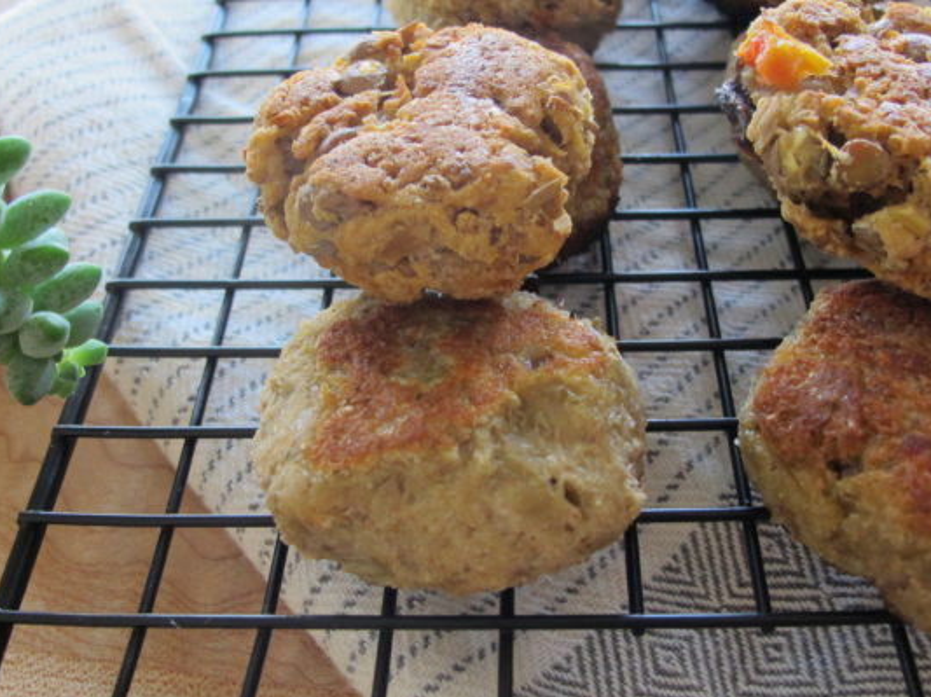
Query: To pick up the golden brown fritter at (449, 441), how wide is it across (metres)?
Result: 0.066m
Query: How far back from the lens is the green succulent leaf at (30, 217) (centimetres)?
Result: 22.7cm
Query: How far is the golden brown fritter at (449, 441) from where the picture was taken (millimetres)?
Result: 221mm
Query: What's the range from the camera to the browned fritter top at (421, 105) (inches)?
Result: 9.5in
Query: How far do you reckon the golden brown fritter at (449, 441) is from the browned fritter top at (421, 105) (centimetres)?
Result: 6.3cm
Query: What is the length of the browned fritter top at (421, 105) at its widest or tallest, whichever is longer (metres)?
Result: 0.062m
